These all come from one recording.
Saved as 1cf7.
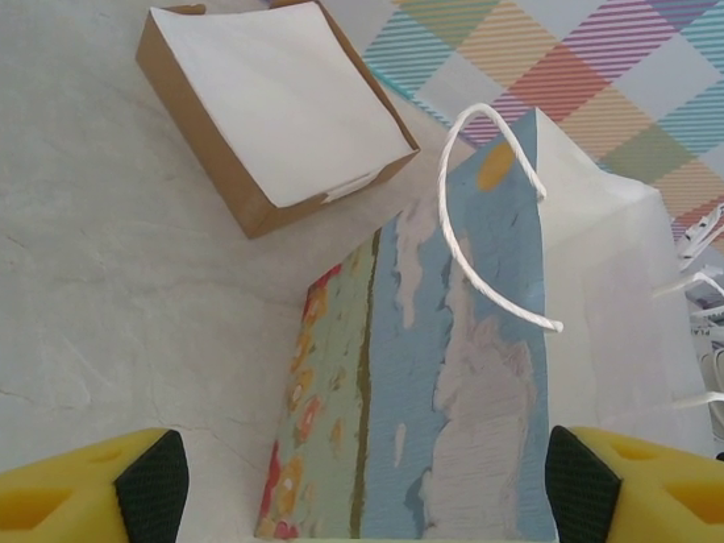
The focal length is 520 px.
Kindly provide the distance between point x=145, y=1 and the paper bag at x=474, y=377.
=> 499 millimetres.
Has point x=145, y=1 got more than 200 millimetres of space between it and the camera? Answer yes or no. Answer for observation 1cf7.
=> Yes.
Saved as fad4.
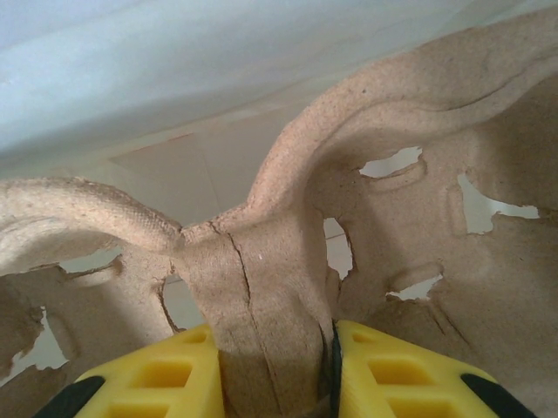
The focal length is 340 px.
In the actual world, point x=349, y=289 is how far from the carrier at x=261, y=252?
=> 49 millimetres.
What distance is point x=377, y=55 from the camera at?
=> 262 millimetres.
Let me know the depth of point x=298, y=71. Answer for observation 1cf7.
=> 507 millimetres.
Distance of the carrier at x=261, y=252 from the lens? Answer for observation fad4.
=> 69 millimetres.
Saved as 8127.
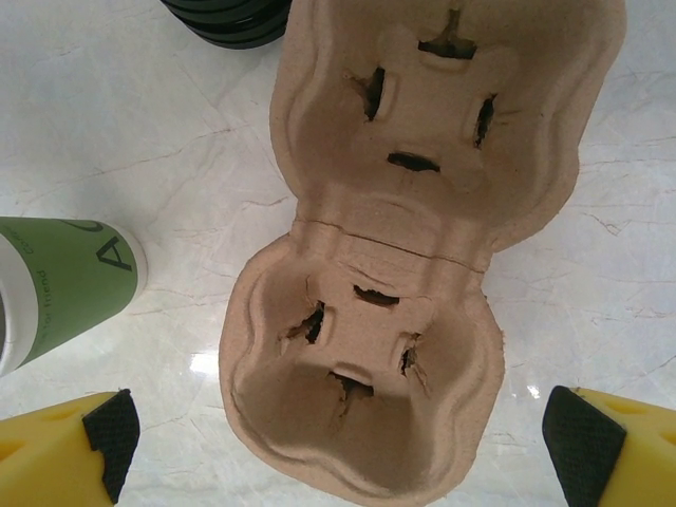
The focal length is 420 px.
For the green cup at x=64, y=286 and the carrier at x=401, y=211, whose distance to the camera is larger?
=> The green cup.
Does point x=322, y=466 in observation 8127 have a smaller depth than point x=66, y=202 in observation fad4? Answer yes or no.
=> No.
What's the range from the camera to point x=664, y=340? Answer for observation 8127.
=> 222 millimetres.
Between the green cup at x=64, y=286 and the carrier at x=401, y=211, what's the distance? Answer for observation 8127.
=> 171 millimetres.
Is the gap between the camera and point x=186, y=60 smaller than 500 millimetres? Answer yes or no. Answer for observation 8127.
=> Yes.
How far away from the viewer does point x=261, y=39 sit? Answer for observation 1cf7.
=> 498 millimetres.
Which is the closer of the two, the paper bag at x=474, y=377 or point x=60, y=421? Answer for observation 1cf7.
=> The paper bag at x=474, y=377.
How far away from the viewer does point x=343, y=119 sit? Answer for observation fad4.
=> 66 millimetres.
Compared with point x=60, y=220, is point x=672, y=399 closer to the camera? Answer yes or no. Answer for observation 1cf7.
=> Yes.
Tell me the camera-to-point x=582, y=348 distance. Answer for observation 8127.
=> 231 millimetres.
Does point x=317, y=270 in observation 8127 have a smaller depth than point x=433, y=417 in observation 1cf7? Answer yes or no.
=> Yes.
